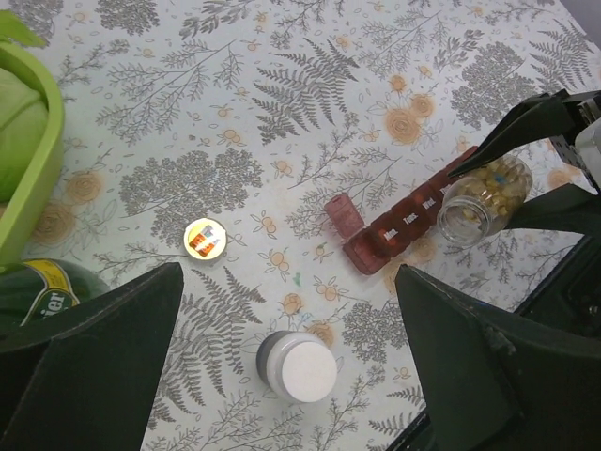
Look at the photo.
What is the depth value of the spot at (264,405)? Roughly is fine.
0.31 metres
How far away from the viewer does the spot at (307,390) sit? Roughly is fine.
0.24 metres
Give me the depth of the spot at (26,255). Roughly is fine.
0.30 metres
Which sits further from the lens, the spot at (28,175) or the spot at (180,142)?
the spot at (180,142)
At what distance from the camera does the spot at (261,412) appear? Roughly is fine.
0.31 metres
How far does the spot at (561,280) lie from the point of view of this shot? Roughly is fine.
0.42 metres
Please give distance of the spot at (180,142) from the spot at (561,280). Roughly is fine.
0.44 metres
